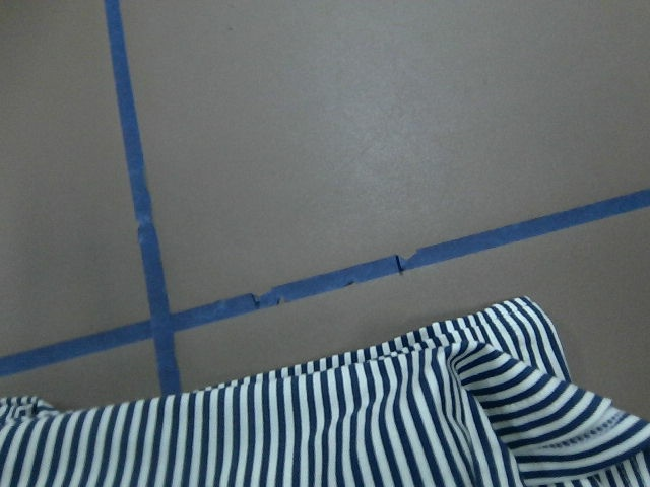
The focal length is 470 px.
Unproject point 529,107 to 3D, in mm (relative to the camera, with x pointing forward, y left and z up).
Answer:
(283, -123, 82)

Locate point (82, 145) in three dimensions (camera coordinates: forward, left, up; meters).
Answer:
(0.278, 0.144, 0.057)

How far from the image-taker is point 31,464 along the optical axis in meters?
0.206

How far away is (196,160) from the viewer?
27.2cm

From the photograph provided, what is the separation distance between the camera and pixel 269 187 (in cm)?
26.5

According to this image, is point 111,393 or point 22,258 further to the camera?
point 22,258

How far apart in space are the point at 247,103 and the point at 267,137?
2.8 cm

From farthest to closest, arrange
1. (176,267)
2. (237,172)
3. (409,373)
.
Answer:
(237,172), (176,267), (409,373)

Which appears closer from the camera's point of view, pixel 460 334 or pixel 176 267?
pixel 460 334

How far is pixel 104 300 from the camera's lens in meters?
0.242

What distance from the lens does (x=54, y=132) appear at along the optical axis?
282 mm

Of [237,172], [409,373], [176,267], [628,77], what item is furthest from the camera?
[628,77]

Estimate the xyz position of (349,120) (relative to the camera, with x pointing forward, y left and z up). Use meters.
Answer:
(0.281, -0.014, 0.073)

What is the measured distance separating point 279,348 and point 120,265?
9.7 cm

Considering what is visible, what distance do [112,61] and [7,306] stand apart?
0.538 ft

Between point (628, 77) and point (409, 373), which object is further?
point (628, 77)

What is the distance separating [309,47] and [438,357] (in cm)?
20.9

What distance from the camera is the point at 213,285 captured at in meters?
0.244

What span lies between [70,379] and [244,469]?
9.7 cm

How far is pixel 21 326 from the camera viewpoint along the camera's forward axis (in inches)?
9.36

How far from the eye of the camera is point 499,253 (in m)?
0.248

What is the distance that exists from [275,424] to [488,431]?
0.305ft

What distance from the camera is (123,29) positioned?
312 millimetres
